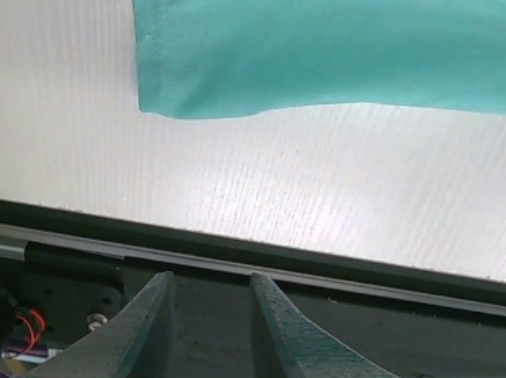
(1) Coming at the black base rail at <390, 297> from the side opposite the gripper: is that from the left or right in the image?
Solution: right
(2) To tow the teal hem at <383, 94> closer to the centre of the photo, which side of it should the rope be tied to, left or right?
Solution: left
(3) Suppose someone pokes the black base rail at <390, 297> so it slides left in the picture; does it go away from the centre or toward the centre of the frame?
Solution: toward the centre
